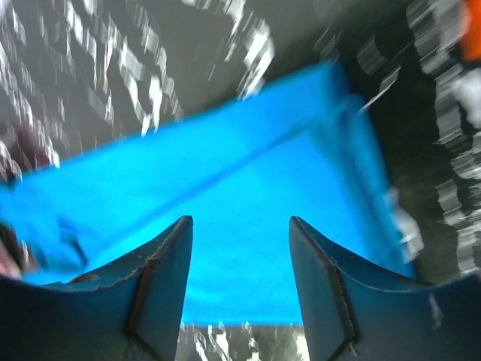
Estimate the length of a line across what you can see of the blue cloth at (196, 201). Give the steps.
Physical span ≈ 20.2 cm
Endpoints: (168, 125), (242, 321)
Span in pixels = √((242 − 168)² + (321 − 125)²) = 210 px
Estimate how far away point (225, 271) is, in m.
0.281
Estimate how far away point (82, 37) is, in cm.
28.1
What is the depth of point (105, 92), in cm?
29.0
